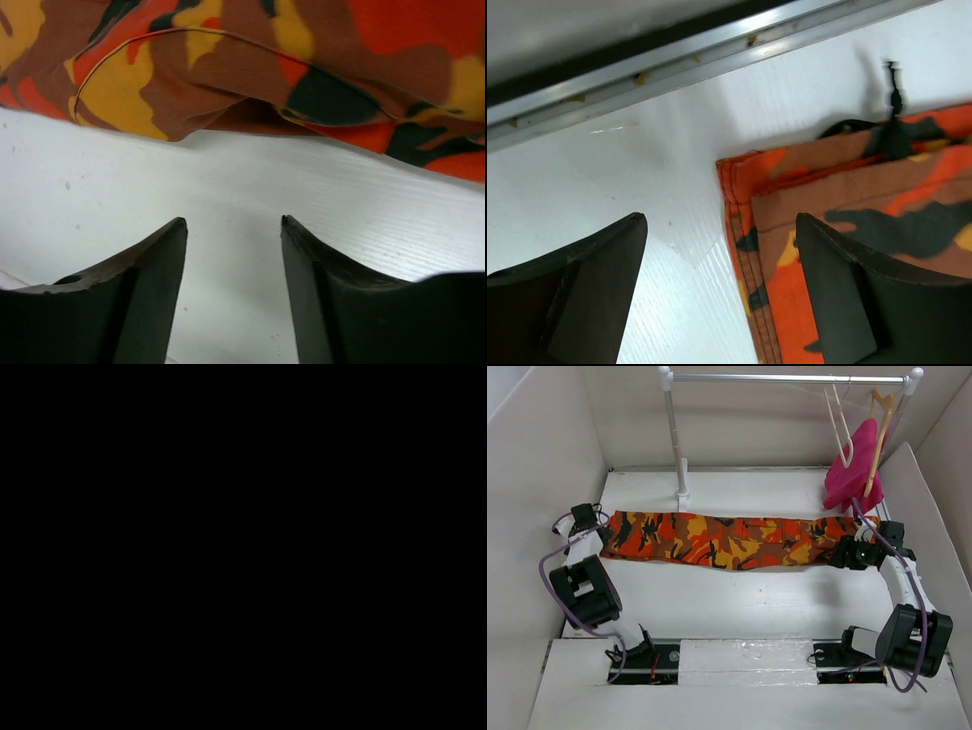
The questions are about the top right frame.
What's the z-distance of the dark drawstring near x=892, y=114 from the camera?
17.4 cm

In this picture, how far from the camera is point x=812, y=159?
17.3 cm

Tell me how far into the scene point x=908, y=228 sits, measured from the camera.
19.4 cm

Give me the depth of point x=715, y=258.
19.5 cm

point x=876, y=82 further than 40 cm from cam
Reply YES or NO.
NO

